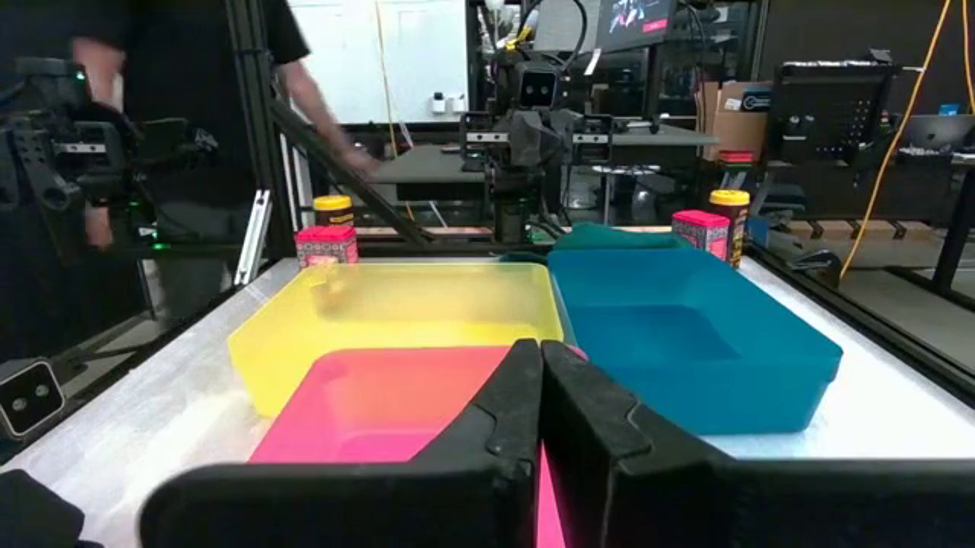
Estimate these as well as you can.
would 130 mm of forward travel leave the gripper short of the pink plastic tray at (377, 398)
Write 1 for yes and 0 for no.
1
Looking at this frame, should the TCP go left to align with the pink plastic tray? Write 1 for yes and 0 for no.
1
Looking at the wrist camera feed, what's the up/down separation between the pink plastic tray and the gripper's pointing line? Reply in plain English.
Shift 157 mm down to line up.
